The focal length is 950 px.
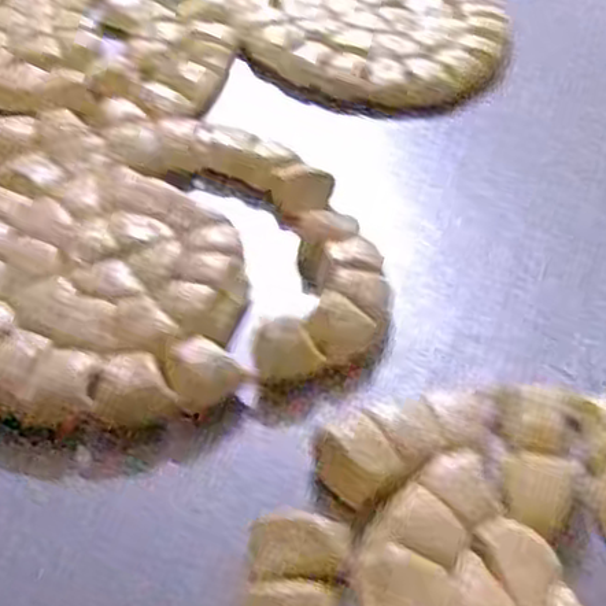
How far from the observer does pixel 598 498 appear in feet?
1.805

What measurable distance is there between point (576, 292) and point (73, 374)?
35.8cm

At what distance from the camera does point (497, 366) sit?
2.083 ft

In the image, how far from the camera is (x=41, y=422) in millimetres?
557

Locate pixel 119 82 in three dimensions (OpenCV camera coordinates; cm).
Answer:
(-15.7, -18.8, 79.7)

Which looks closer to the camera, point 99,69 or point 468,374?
point 468,374

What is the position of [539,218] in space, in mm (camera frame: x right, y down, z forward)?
(187, -67, 745)

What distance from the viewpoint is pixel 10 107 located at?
75.8cm

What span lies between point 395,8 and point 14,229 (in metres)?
0.485

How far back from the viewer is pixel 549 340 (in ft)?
2.146

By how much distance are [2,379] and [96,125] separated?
26.7cm

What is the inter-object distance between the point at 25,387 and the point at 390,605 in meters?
0.239

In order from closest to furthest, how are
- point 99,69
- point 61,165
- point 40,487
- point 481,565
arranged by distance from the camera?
point 481,565
point 40,487
point 61,165
point 99,69

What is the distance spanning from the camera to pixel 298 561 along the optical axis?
50.8 cm

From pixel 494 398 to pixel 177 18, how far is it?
510 millimetres

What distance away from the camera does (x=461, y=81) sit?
87.3cm

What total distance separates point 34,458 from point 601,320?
389 millimetres

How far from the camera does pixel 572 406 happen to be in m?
0.599

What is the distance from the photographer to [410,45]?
900 millimetres

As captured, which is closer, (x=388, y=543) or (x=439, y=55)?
(x=388, y=543)

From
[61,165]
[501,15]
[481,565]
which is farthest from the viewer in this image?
[501,15]

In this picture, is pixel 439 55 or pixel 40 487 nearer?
pixel 40 487

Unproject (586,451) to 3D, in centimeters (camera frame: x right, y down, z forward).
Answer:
(17.0, 8.8, 58.0)
